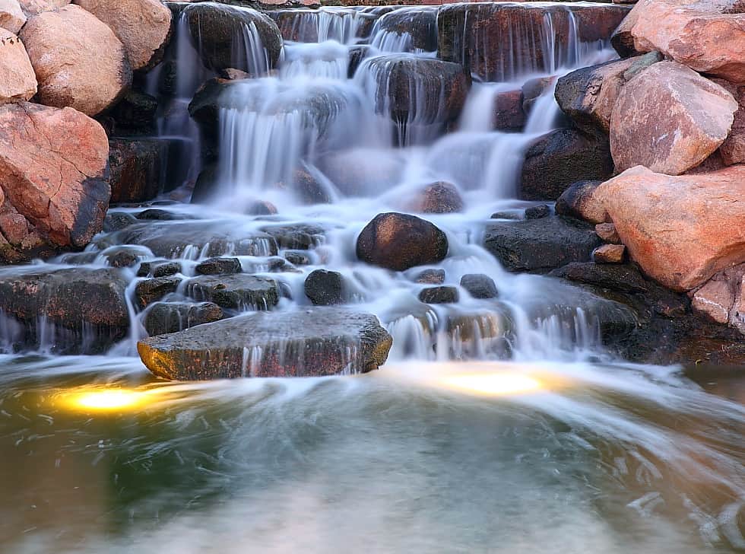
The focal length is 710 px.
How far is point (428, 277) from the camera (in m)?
6.828
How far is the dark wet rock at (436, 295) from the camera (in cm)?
637.1
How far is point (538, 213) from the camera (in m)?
7.867
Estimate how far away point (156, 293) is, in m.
6.125
